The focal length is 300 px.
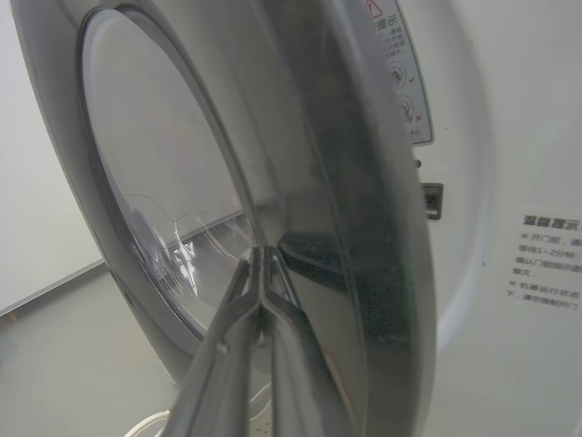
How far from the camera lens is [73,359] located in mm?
730

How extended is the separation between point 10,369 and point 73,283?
39.6 cm

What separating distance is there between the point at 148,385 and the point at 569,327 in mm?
733

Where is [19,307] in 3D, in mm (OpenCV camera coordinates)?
(-987, 326, 983)

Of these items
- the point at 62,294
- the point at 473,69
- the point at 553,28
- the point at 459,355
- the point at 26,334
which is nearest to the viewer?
the point at 553,28

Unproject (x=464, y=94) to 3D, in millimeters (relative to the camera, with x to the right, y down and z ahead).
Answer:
(76, -54, 136)

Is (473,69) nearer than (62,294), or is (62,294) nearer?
(473,69)

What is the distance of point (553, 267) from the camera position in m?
0.14

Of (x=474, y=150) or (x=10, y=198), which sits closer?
(x=474, y=150)

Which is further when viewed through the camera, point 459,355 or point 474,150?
point 459,355

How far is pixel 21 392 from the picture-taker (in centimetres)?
65.0

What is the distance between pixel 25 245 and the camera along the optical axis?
0.93 m

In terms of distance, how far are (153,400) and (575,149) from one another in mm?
741

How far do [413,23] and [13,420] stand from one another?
968 mm

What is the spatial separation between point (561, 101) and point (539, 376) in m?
0.14

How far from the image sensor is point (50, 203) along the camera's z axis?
3.184ft

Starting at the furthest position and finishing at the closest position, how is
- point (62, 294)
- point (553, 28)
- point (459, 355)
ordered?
point (62, 294), point (459, 355), point (553, 28)

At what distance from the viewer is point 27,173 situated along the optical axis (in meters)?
0.90

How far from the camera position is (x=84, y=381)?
66.2cm

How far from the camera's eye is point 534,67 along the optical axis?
0.371 ft

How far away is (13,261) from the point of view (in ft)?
2.99

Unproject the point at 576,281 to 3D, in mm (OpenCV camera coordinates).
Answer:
(124, 27, 137)

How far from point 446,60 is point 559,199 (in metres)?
0.07
